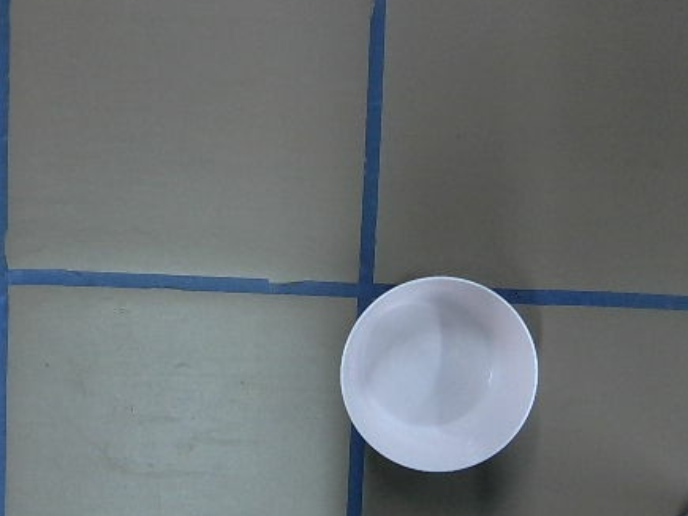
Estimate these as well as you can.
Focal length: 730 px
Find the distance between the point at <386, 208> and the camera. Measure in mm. The camera is 485 millimetres from the point at <386, 208>.
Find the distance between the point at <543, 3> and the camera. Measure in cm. 48.5 centimetres, roughly.
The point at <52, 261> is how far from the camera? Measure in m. I'd estimate 0.478 metres.
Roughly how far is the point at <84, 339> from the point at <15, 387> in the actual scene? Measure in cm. My estimate is 5.7 centimetres.
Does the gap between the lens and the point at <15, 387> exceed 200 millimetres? Yes.
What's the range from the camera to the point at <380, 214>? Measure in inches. Depth: 19.1 inches.
